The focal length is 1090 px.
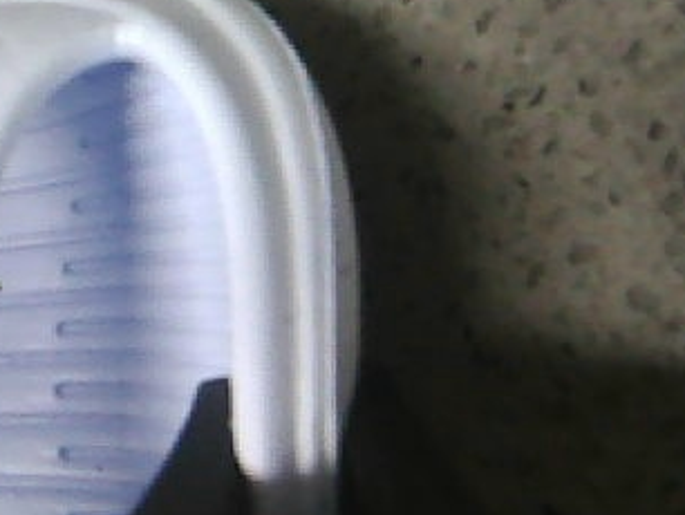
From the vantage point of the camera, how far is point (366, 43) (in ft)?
0.463

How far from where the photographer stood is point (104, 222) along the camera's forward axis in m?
0.147

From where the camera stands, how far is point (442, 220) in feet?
0.441

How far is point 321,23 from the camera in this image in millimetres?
145

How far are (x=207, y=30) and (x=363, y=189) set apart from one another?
0.034 meters

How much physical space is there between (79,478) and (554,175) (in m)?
0.074

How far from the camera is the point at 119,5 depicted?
0.124 meters

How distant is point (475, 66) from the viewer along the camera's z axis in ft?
0.436

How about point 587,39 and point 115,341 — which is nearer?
point 587,39

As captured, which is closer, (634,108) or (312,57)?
(634,108)

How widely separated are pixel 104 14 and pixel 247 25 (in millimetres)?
19

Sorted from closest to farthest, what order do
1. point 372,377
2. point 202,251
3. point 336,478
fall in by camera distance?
point 336,478
point 372,377
point 202,251

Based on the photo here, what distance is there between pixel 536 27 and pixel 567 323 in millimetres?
35

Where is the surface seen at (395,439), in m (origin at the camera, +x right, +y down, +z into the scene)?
(0.005, 0.016, 0.099)

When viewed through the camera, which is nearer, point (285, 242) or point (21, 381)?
point (285, 242)

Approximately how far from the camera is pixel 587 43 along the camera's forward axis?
0.411ft

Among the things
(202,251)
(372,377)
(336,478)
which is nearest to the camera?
(336,478)

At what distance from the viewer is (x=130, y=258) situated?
14.6 centimetres

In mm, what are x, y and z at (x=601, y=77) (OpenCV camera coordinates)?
(29, -20, 124)

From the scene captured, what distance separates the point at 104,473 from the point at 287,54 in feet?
0.215

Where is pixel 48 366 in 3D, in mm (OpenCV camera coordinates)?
(-41, 15, 152)

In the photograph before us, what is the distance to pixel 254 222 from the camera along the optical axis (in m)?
0.101
